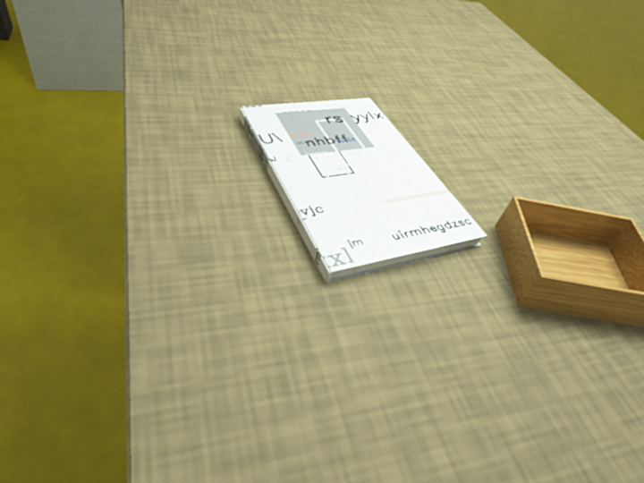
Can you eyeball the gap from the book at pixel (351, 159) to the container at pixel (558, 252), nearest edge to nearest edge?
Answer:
~1.6cm
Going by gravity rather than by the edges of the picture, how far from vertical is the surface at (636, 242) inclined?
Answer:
~0°
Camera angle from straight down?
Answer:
~45°
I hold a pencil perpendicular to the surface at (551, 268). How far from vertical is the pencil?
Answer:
~0°
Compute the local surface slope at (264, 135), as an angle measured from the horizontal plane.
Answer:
~0°
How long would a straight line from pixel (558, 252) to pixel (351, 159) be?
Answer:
~16.8cm
